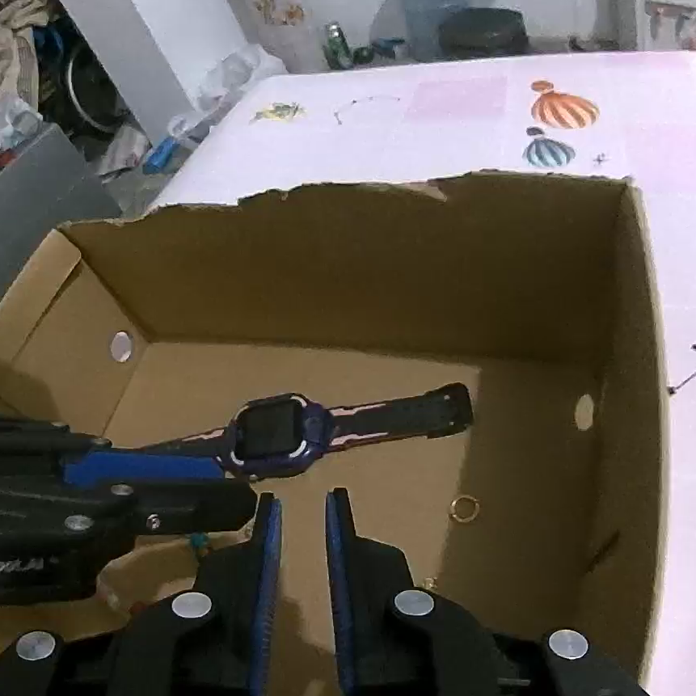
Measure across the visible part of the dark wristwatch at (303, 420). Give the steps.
Real span ~ 3.6 cm
Endpoints: (298, 393), (313, 463)
Span in pixels = sqrt((313 - 298)**2 + (463 - 393)**2) = 72 px
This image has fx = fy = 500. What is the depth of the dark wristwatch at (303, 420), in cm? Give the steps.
Depth = focal length * real span / span in pixels = 500 * 3.6 / 72 = 25.0 cm
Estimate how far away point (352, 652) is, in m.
0.07
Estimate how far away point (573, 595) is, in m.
0.17
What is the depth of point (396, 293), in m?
0.22
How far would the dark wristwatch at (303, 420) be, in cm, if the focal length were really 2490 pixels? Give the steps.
Depth = focal length * real span / span in pixels = 2490 * 3.6 / 72 = 124.5 cm
